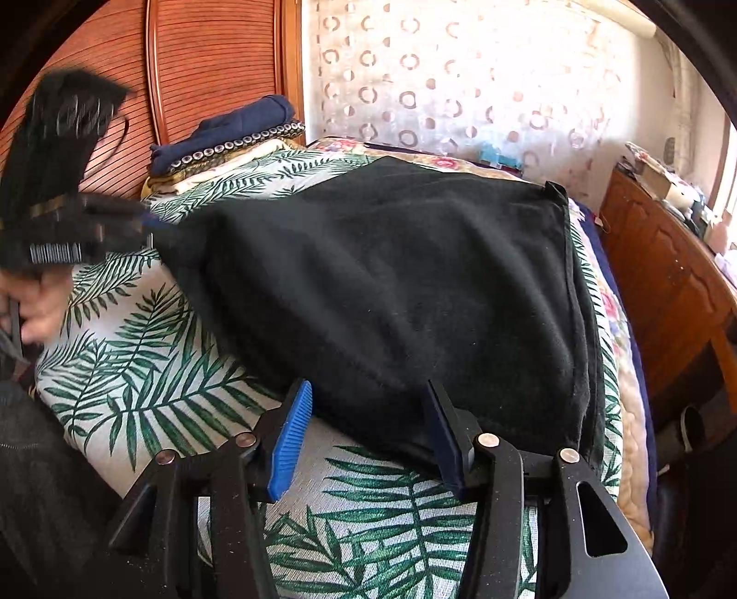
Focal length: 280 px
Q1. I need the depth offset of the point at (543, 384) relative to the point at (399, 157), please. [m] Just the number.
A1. -1.075

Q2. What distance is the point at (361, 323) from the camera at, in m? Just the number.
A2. 0.126

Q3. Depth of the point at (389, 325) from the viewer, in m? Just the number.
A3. 0.126

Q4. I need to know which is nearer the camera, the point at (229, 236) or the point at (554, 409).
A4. point at (554, 409)

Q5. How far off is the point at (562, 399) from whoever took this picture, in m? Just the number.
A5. 0.100

